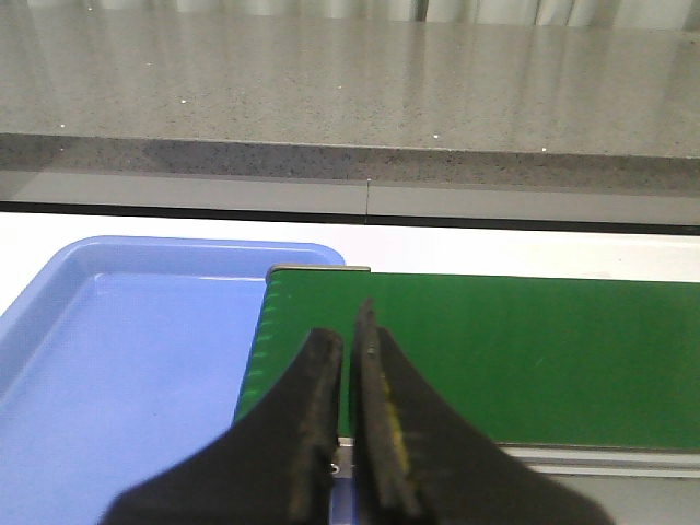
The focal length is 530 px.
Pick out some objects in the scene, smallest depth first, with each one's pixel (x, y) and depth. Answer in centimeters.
green board: [524, 360]; 34.2 cm
blue plastic tray: [123, 358]; 42.7 cm

